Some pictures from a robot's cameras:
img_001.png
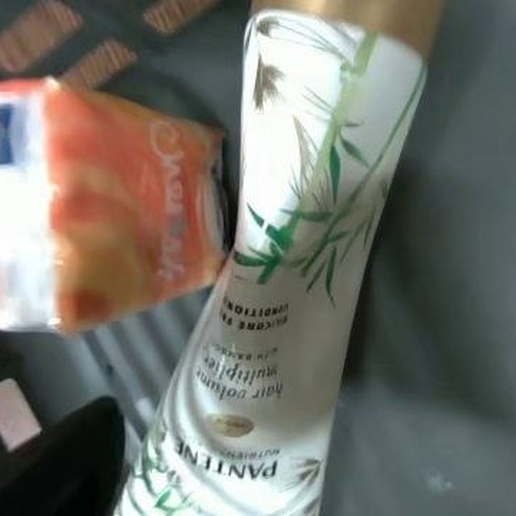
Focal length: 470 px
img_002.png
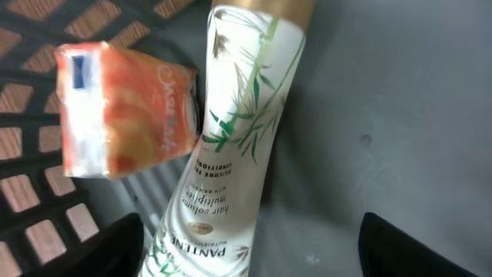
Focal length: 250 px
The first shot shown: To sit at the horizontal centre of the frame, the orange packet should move right.
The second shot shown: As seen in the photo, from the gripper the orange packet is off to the left.
